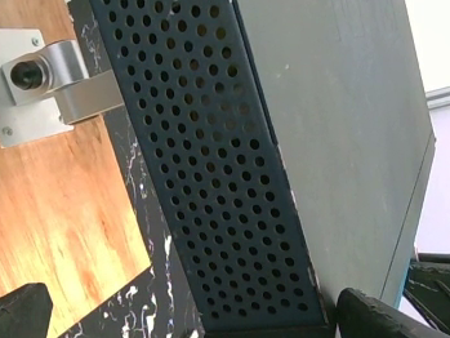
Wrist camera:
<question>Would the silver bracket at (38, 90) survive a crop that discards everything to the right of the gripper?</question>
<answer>yes</answer>
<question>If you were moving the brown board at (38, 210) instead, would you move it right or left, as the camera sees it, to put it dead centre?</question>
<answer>right</answer>
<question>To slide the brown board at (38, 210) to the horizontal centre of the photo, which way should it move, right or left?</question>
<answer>right</answer>
